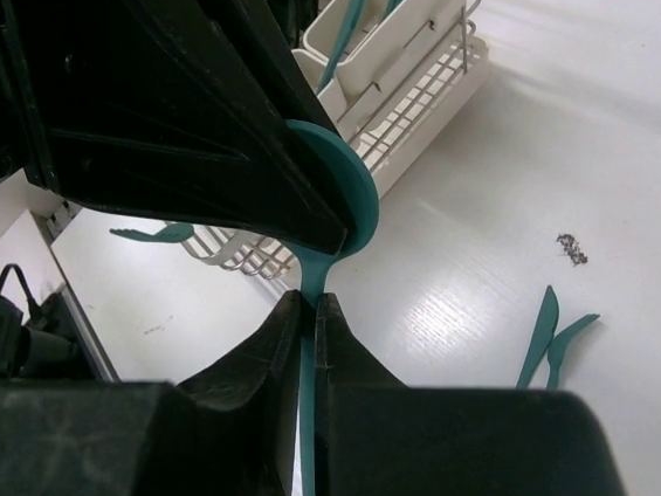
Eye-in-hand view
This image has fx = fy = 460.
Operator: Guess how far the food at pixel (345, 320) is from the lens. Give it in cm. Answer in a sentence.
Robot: I don't see any food in this image.
